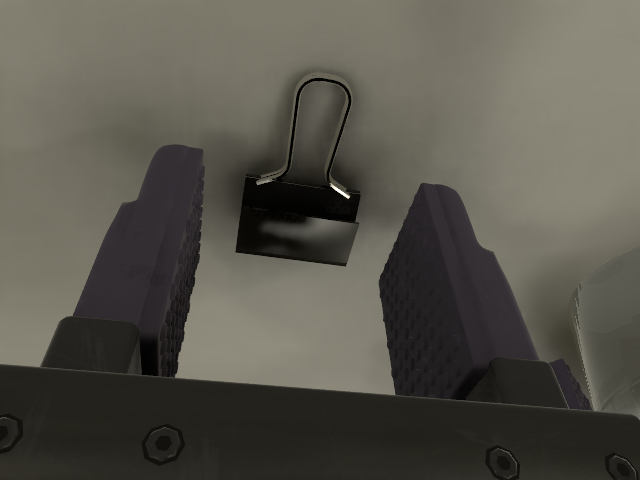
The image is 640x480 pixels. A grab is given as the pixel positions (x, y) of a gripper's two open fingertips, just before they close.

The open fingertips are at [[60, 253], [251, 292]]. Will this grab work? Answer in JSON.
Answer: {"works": false, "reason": "misses"}

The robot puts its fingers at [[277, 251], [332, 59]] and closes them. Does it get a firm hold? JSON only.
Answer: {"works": true}

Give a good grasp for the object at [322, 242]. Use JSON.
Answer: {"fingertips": [[196, 177], [394, 219]]}

